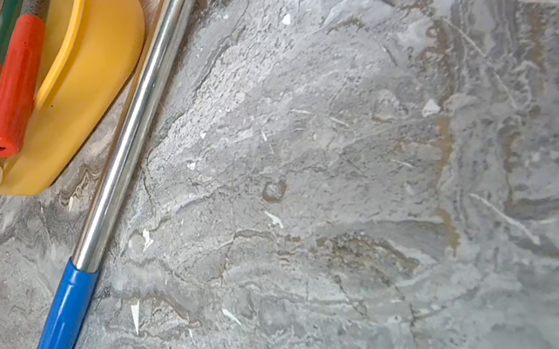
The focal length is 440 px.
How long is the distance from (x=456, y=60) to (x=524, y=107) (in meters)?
0.03

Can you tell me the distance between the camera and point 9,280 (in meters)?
0.44

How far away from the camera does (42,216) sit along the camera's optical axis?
413mm

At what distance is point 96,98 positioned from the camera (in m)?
0.32

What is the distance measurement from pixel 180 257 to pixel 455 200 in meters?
0.15

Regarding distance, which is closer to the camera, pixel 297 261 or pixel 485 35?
pixel 485 35

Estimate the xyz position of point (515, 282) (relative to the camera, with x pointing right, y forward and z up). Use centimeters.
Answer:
(7.3, 18.5, -3.3)

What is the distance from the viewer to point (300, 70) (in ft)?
0.81

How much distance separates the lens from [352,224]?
0.22m

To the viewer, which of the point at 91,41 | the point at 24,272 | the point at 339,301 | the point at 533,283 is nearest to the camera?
the point at 533,283

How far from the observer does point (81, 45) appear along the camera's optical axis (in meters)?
0.28

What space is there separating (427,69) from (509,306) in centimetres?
8.7

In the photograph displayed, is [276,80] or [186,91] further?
[186,91]

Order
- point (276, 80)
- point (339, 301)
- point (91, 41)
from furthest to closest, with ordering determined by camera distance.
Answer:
point (91, 41), point (276, 80), point (339, 301)

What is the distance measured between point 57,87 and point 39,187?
119mm

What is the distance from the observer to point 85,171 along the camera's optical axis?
1.213ft

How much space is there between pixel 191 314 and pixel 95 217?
10.1 cm

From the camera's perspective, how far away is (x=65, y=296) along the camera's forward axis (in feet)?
1.03

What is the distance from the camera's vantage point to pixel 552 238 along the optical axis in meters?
0.18

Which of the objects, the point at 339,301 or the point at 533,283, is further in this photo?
the point at 339,301

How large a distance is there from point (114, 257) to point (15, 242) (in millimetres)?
215

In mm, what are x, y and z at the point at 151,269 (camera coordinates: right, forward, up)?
(-86, 295, -62)

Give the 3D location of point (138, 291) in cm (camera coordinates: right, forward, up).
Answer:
(-9.8, 30.0, -7.8)
